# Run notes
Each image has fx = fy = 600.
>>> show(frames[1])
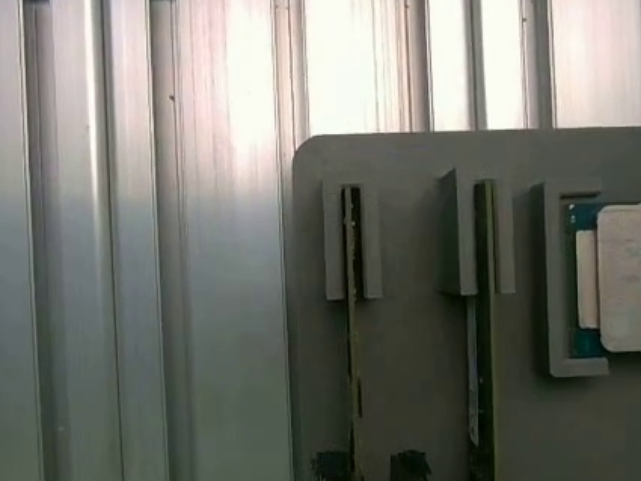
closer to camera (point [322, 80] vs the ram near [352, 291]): The ram near [352, 291].
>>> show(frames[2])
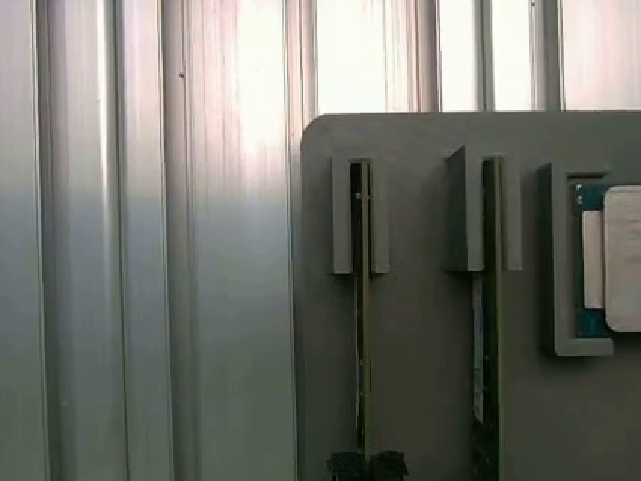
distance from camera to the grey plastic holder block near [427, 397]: 7 inches.
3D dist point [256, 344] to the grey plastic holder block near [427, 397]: 2 inches.
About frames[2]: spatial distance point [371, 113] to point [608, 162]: 3 inches.
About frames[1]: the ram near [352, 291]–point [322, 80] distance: 3 inches.
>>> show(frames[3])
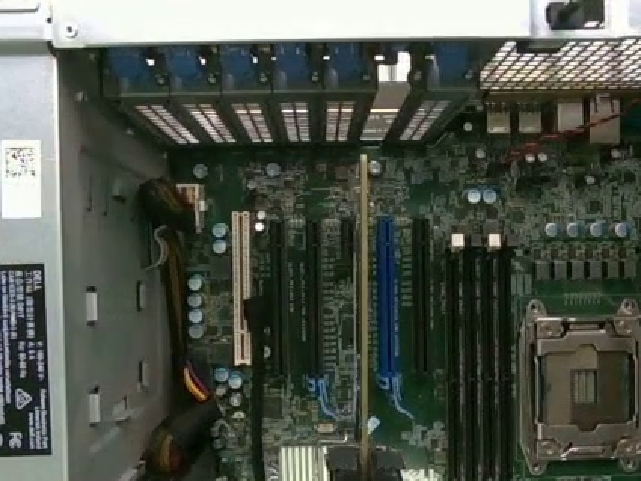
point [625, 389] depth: 13 inches.
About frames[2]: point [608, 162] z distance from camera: 7 inches.
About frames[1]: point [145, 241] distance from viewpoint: 7 inches.
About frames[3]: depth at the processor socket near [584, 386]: 13 inches.
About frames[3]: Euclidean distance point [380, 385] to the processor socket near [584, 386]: 5 inches.
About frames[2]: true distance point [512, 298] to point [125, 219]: 5 inches.
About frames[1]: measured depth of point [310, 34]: 8 inches.
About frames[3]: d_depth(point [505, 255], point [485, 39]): 5 inches.
